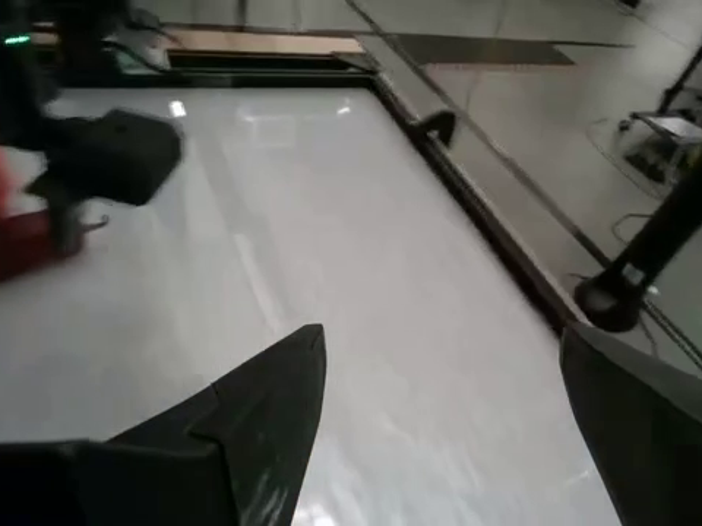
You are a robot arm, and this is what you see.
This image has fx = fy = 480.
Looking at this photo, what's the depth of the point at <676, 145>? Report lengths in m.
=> The camera is 2.628 m from the point at <676, 145>.
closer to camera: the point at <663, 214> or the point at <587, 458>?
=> The point at <587, 458> sits closer.
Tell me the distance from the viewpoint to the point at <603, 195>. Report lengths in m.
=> Roughly 2.304 m.
